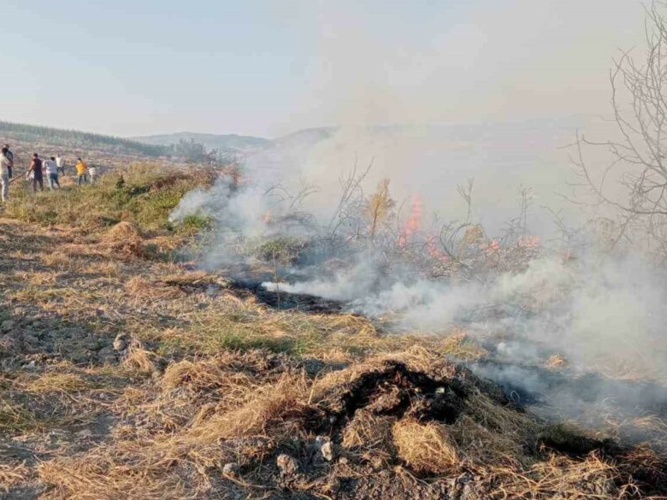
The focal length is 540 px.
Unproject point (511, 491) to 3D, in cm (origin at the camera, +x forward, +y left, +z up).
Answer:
(323, -110, -149)

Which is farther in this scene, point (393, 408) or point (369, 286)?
point (369, 286)

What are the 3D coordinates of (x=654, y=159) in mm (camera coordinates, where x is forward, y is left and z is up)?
(5785, -3671, 1035)

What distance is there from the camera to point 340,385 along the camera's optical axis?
4211mm

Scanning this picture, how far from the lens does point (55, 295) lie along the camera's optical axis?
23.3 feet

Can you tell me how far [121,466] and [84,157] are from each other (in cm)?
4143

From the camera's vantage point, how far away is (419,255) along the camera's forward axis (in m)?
10.1

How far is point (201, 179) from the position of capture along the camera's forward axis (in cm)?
1544

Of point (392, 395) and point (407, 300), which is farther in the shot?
point (407, 300)

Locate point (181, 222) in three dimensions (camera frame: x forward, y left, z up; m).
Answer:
(13.06, 3.56, 0.65)

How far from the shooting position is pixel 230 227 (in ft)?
40.9

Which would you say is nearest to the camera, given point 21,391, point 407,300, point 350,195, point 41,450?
point 41,450

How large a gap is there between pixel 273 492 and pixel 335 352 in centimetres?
230

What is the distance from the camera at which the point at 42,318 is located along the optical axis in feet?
20.3

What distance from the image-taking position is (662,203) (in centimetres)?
870

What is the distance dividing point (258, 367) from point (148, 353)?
117cm

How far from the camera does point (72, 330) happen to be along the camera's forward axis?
19.6 feet

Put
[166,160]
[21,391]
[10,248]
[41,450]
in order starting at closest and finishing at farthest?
[41,450], [21,391], [10,248], [166,160]

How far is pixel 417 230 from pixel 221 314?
227 inches

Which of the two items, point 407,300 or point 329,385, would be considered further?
point 407,300

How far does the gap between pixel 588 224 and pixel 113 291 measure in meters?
7.64

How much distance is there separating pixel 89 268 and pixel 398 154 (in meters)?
10.7

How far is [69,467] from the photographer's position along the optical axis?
11.6ft
